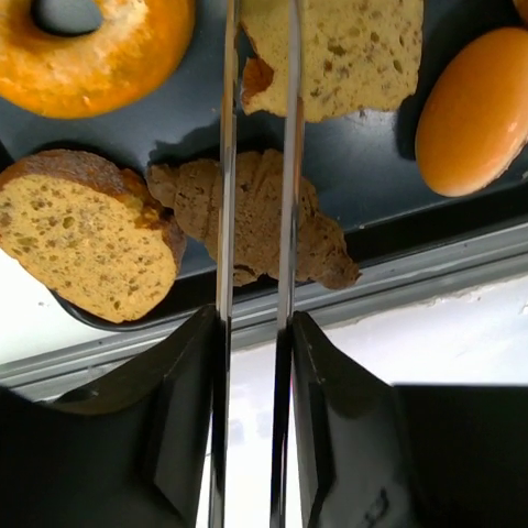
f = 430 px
Query: To reach the bagel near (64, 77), which vertical direction in the picture must the slice travel?
Result: up
Query: Should the bagel go left or right if it is to be horizontally centred in this photo?
Result: right
Query: With fingers that open to 2 inches, is the slice narrow enough for the gripper to close around it? (Y/N)
Result: N
Query: Horizontal centring check: should the slice move left or right, with the camera held still?
Result: right
